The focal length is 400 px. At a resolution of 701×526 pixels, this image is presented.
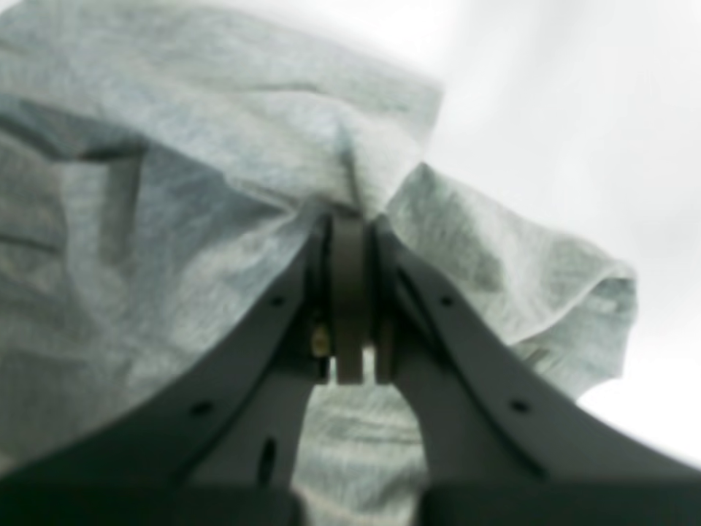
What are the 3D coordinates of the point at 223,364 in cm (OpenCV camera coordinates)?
(-2.1, 1.7, 6.7)

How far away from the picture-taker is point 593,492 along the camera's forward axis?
0.04 m

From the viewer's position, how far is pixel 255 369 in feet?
0.22

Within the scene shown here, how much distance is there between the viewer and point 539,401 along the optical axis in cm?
5.8

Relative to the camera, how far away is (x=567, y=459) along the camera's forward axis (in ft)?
0.16

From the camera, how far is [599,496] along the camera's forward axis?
0.128 ft

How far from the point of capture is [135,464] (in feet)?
0.16

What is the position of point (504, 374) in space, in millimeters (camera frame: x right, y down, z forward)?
(25, 18, 63)

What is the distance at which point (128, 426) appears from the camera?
0.180 feet

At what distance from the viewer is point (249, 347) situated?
0.07m

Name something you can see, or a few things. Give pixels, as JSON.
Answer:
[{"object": "T-shirt", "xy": [115, 220]}]

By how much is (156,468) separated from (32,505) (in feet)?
0.04
